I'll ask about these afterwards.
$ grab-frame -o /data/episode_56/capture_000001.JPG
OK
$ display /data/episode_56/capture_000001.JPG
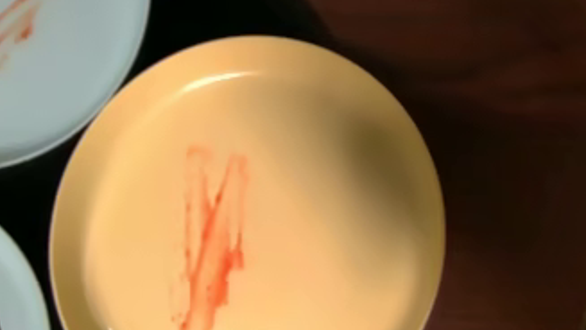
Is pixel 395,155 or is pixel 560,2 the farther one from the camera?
pixel 560,2
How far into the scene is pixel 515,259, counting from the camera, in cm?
29.0
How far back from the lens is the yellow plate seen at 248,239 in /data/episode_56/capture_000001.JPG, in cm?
27.6
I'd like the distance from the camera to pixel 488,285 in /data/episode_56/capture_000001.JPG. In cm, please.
28.7
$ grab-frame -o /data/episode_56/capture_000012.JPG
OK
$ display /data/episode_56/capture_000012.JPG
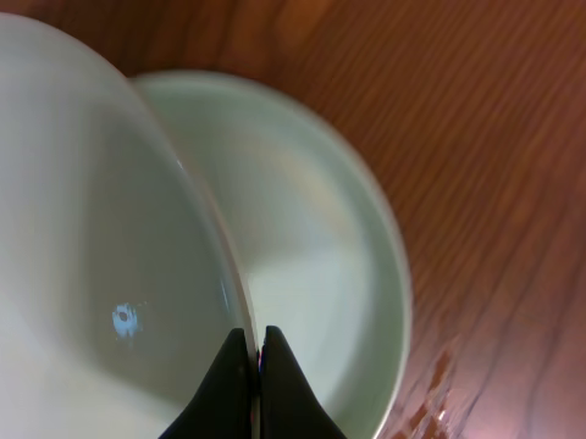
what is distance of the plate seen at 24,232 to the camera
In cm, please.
13.1
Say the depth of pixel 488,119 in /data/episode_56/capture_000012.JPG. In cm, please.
17.6
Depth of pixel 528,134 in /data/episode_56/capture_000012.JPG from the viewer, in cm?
17.4
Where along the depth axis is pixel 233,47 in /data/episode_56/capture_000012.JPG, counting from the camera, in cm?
18.4
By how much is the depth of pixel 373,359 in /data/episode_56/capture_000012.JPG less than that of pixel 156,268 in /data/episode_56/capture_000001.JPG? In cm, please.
10.7
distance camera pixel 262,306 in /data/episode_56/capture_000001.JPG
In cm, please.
26.8
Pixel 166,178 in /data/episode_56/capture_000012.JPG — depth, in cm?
11.8
